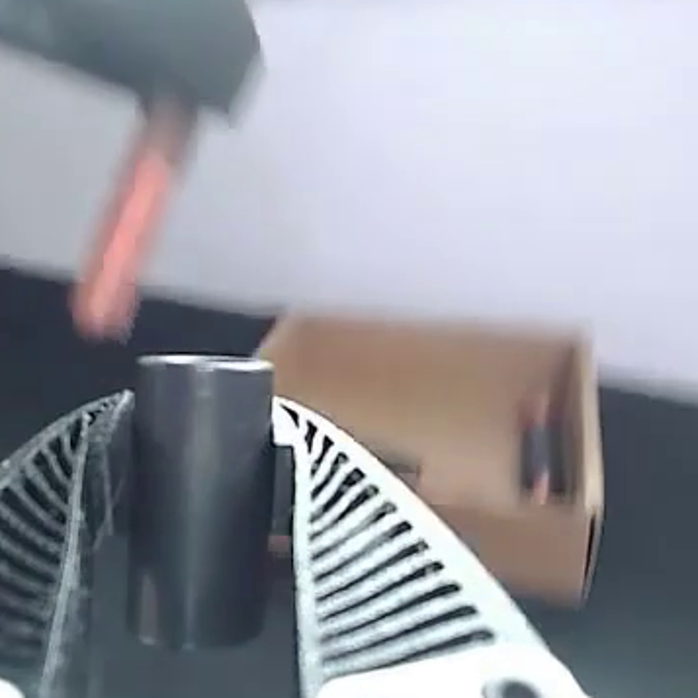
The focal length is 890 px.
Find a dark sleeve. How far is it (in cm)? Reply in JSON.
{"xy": [200, 491], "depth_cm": 11.9}
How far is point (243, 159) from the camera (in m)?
0.561
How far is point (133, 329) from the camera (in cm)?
63.8
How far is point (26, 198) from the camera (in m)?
0.687
